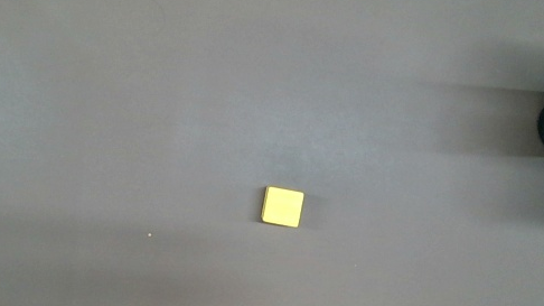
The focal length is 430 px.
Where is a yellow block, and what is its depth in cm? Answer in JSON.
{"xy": [281, 209], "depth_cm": 60.7}
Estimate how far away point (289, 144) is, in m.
0.643
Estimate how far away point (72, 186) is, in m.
0.639
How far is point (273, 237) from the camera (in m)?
0.650
